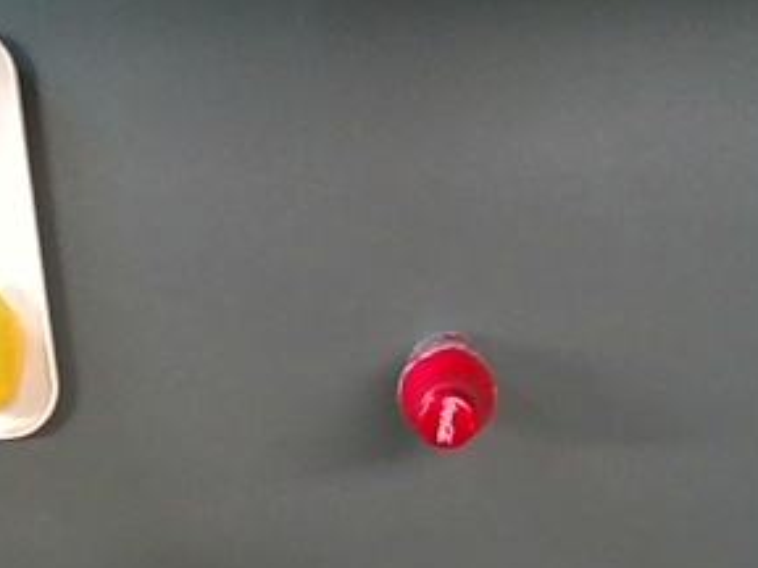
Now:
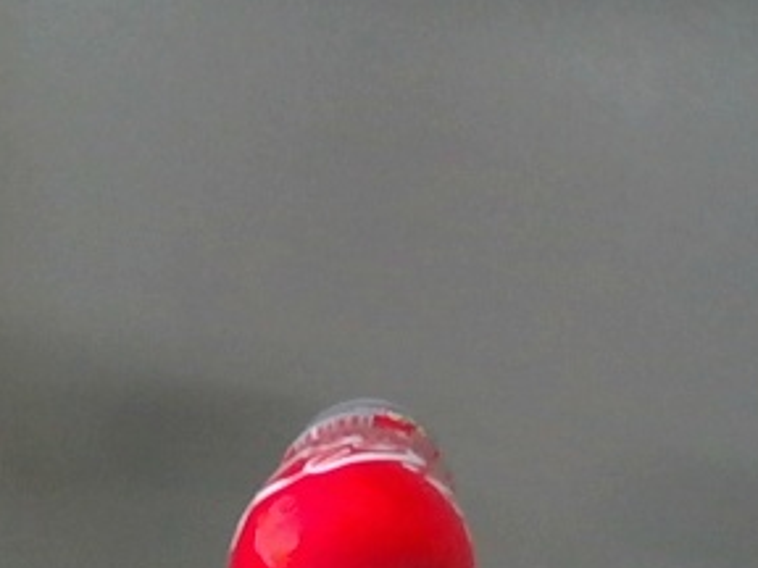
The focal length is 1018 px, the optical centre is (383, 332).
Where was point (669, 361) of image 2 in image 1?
[679, 363]
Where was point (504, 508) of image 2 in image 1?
[576, 515]
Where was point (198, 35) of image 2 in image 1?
[249, 197]
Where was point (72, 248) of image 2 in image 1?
[184, 383]
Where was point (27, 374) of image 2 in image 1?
[168, 493]
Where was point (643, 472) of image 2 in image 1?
[682, 458]
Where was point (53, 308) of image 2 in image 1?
[179, 435]
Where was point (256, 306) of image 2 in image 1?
[339, 396]
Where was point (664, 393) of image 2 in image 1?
[682, 390]
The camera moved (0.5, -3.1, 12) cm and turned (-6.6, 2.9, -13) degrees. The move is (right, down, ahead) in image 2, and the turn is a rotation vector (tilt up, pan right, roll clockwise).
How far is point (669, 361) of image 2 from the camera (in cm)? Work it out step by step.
In image 1: (679, 363)
Lens distortion: small
Corrected for the turn = (679, 363) rotated by (6.6, -2.9, 13) degrees = (623, 306)
Disparity in y = 306 - 361 = -55 px
Pixels from centre = 306 - 332 = -26 px
Depth = (focal length * move down - pixels from centre * move ahead) / disparity = (1018 * (-3.1) - (-26) * 12) / (-55) = (-3155.8 - (-312)) / (-55) = -2843.8 / (-55) = 51.7 cm
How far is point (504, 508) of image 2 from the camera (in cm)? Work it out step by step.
In image 1: (576, 515)
Lens distortion: small
Corrected for the turn = (576, 515) rotated by (6.6, -2.9, 13) degrees = (489, 428)
Disparity in y = 428 - 508 = -80 px
Pixels from centre = 428 - 332 = 96 px
Depth = (focal length * move down - pixels from centre * move ahead) / disparity = (1018 * (-3.1) - 96 * 12) / (-80) = (-3155.8 - 1152) / (-80) = -4307.8 / (-80) = 53.8 cm
